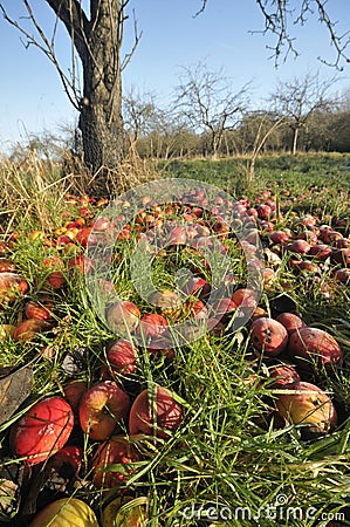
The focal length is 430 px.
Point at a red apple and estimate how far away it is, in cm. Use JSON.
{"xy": [42, 430], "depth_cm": 43.4}
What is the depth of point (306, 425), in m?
0.441
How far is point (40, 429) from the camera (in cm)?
43.5
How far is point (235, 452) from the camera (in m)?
0.423
